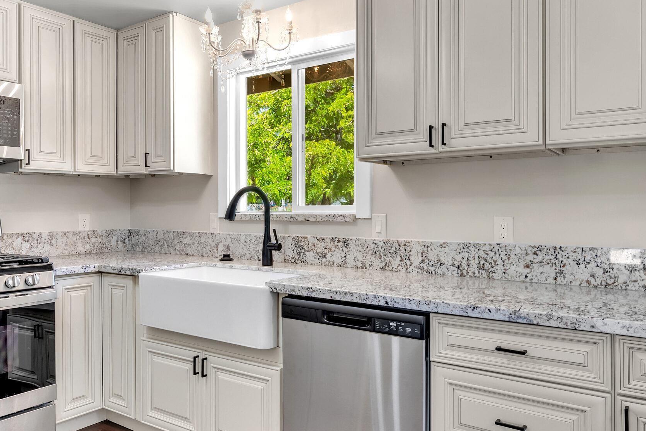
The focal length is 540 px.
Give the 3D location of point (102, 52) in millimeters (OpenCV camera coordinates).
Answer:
(-1406, -1035, 3341)

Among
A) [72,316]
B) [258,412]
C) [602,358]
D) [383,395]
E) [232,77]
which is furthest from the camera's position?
[232,77]

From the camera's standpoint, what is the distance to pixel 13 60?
2.85 metres

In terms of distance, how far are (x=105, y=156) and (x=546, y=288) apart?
2626 millimetres

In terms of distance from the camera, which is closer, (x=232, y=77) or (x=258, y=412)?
(x=258, y=412)

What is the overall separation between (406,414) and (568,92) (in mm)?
1277

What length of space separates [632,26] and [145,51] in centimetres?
257

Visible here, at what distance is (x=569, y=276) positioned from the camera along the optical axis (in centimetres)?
221

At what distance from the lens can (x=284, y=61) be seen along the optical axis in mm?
3084

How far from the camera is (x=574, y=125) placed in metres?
1.98

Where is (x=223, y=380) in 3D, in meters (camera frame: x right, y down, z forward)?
(-0.45, 0.75, 2.39)

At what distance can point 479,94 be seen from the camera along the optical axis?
215 cm

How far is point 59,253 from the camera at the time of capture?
3.37 m

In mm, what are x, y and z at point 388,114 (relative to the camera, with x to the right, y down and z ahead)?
(278, -436, 2350)

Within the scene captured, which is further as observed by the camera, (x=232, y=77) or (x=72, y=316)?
(x=232, y=77)

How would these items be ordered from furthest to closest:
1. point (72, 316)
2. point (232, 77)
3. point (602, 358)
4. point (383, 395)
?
point (232, 77)
point (72, 316)
point (383, 395)
point (602, 358)

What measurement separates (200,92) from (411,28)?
5.06 feet

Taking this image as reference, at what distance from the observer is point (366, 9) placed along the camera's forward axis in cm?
241

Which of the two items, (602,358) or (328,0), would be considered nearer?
(602,358)

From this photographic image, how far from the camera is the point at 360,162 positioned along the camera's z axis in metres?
2.78

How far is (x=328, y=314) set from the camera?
2.05 meters

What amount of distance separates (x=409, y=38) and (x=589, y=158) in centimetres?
87

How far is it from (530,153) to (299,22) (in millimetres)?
1497
